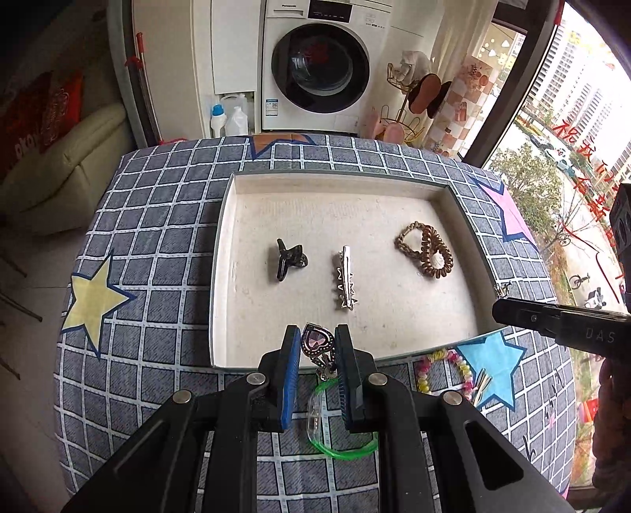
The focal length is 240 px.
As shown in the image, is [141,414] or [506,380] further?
[506,380]

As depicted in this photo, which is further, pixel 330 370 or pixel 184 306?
pixel 184 306

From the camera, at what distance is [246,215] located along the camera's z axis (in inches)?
10.34

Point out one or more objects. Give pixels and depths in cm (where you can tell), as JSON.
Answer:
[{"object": "checked tablecloth", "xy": [157, 236], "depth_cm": 23.8}, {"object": "silver hair clip", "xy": [346, 278], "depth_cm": 22.8}, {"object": "washing machine", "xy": [319, 66], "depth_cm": 84.8}, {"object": "clear green bangle", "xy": [335, 434]}, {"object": "tray", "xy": [222, 252], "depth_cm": 21.8}]

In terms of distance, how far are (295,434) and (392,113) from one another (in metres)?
1.562

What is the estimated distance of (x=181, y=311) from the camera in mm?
203

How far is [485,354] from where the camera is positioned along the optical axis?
0.713 feet

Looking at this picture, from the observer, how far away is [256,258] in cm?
23.7

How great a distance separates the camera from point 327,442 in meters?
0.165

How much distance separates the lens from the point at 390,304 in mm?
229

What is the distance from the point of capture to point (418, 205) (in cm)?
30.7

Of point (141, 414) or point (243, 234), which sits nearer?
point (141, 414)

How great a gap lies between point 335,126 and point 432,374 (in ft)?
4.614

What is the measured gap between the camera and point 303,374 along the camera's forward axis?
193 millimetres

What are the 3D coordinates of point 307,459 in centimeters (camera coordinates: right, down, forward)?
(-0.8, 15.6, 15.6)

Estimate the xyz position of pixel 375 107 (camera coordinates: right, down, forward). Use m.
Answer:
(0.332, -0.938, 1.151)

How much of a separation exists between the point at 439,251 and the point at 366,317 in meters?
0.121

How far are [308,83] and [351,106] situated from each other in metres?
0.305
